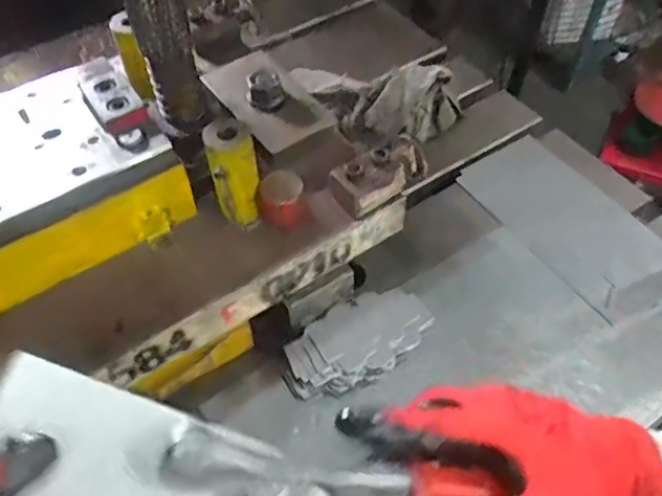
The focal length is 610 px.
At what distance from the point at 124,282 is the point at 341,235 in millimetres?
201

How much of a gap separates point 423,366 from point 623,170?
773 millimetres

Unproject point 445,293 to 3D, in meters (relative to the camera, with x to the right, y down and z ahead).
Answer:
(0.127, 0.050, 0.668)

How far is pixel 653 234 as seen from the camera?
27.87 inches

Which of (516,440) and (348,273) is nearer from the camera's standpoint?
(516,440)

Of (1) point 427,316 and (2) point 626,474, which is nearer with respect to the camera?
(2) point 626,474

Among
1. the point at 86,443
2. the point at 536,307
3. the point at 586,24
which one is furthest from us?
the point at 586,24

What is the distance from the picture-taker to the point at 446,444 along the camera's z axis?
0.326 m

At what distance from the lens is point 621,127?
1.120m

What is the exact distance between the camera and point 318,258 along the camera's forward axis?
1.877 ft

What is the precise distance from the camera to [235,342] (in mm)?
598

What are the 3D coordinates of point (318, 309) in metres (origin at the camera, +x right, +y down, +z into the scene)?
(-0.012, 0.061, 0.606)

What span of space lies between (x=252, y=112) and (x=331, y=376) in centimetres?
28.2

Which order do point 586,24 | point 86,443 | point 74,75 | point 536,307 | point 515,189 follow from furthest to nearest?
point 586,24 → point 515,189 → point 536,307 → point 74,75 → point 86,443

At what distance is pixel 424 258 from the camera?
72.3cm

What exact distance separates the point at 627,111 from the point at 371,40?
1.609 feet

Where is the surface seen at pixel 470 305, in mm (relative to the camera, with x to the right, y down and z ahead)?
(152, 62, 658)

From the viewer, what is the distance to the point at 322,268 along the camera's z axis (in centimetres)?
57.8

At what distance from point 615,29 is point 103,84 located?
2.569 m

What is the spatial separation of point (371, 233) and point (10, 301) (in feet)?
1.069

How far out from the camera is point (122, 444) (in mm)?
304

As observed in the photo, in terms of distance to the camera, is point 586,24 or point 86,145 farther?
point 586,24

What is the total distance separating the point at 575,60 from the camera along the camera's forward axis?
2.569m
